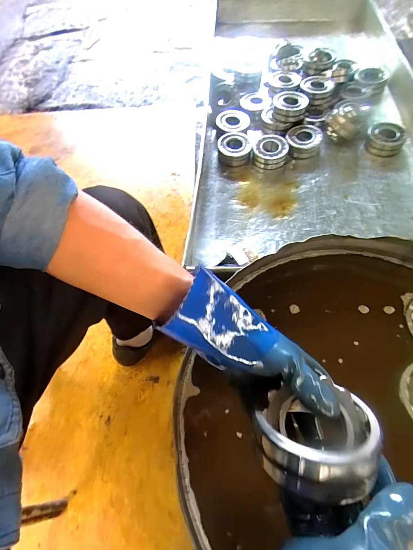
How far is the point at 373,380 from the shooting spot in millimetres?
430

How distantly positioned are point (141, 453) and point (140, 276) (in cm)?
60.4

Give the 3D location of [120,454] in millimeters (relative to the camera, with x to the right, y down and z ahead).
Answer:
(-214, 448, 690)

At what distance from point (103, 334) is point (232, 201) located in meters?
0.584

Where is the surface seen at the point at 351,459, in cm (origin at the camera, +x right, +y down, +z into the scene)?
(11.6, 14.8, 22.1)

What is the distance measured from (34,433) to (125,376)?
0.869ft

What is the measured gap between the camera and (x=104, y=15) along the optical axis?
1.947 meters

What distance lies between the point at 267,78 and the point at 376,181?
0.601 meters

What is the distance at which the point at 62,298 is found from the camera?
1.215ft

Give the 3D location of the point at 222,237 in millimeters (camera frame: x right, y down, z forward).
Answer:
(49, -112, 823)

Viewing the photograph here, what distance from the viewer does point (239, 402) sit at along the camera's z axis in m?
0.684

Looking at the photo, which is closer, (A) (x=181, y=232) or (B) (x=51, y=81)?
(A) (x=181, y=232)

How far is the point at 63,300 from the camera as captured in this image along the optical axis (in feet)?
1.220

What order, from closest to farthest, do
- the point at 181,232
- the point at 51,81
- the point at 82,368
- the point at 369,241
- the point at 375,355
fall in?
the point at 375,355, the point at 369,241, the point at 82,368, the point at 181,232, the point at 51,81

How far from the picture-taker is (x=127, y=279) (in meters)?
0.289

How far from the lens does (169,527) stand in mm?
619

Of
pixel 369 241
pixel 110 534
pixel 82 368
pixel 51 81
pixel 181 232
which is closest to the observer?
pixel 369 241

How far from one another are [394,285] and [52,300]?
569 mm

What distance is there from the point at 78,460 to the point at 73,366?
0.236 metres

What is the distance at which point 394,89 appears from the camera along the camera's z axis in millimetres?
1100

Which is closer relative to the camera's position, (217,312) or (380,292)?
(217,312)

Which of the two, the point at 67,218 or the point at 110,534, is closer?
the point at 67,218

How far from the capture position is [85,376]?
0.785 metres
